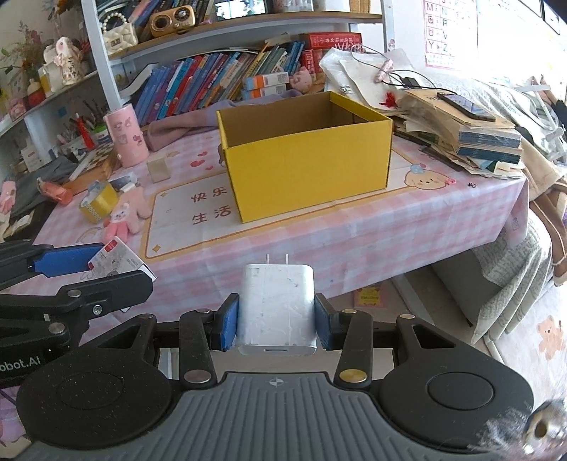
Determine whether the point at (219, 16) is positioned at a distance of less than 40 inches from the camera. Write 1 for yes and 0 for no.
1

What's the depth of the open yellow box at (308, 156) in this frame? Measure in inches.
About 13.0 inches.

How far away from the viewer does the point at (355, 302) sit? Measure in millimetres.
About 1050 millimetres.

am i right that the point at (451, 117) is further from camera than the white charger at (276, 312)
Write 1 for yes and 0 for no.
1

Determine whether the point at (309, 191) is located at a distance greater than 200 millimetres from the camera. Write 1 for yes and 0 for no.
1

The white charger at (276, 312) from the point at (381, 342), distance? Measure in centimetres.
About 5.4 centimetres.

